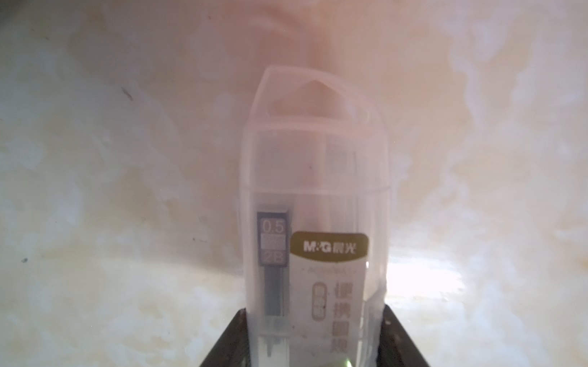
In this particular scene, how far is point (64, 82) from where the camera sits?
0.09 meters

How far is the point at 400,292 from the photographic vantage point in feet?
0.36

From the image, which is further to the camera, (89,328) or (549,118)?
(89,328)

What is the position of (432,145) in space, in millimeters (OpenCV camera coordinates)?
(54, -14, 91)

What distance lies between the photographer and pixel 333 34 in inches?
3.31

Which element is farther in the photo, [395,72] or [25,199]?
[25,199]

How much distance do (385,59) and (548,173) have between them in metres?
0.08

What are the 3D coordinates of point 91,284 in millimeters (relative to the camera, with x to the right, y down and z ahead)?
(-92, 43, 116)

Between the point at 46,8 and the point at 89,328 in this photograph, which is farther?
the point at 89,328

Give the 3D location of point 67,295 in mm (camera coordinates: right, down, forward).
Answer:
(-104, 48, 118)

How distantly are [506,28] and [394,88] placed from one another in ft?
0.14

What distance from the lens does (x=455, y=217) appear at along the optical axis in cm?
9.8

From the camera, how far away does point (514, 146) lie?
0.09 metres

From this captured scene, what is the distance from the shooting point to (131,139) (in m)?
0.10

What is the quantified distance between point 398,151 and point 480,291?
7.7cm

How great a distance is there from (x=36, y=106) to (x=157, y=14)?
0.06 metres

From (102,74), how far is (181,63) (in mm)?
29

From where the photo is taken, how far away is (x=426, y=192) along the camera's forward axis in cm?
9.6

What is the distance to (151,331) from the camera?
0.12m

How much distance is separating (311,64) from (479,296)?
0.12 meters

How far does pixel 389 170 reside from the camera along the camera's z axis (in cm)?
9.4
